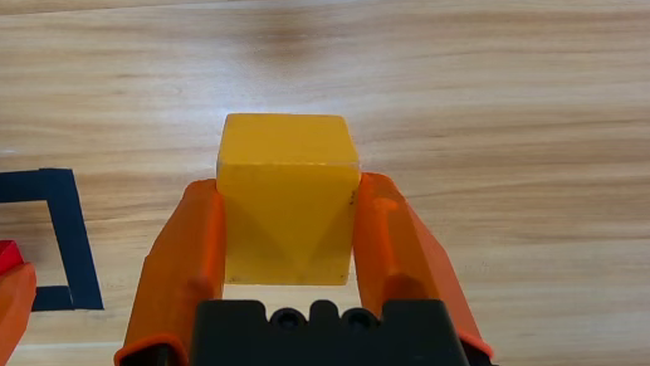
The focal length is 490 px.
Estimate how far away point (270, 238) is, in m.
0.142
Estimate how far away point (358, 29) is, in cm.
25.3
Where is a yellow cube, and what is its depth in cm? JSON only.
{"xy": [288, 170], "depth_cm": 13.2}
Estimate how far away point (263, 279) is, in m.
0.148
